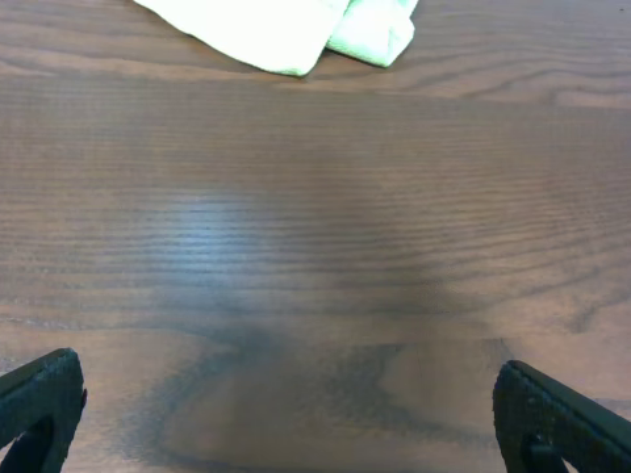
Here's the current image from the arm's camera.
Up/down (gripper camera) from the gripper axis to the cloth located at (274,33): up
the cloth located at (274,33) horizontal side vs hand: left
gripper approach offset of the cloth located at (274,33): 25.6 cm
